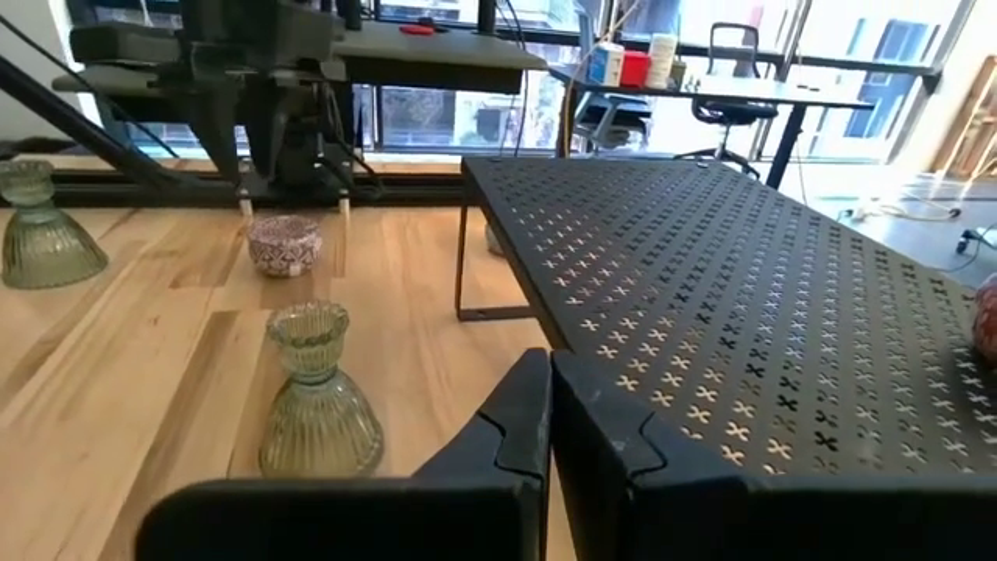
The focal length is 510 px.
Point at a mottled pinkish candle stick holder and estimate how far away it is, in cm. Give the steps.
Pixel: (284, 246)
Edge pixels: (250, 245), (321, 245)
Apparent span = 321 - 250 = 71 px
Physical span ≈ 5.9 cm
Depth = focal length × physical span / apparent span = 510 × 5.9 / 71 = 42.4 cm
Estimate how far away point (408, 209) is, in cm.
62.2
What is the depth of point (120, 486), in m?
0.262
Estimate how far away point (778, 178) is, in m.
3.038
